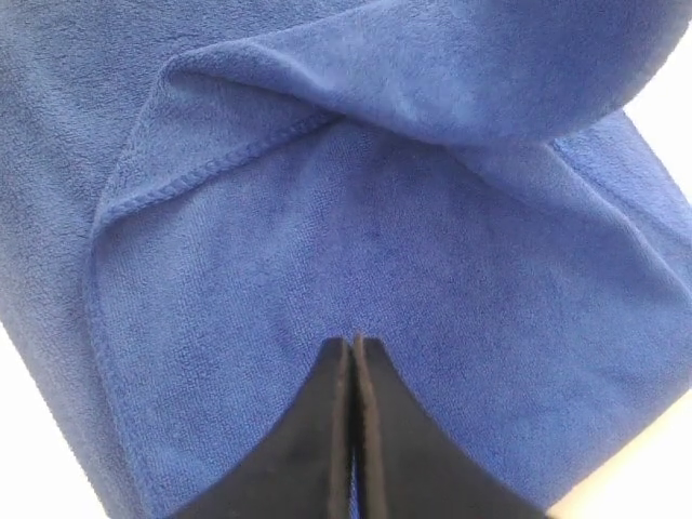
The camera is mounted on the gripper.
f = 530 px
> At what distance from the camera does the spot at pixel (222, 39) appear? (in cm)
22.8 cm
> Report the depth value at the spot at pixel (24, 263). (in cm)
18.6 cm
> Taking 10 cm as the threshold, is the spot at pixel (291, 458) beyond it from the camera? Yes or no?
No
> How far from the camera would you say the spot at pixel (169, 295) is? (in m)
0.192 m
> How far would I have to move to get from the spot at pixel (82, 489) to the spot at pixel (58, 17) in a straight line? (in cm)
17.5 cm
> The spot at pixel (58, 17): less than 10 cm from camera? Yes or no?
No
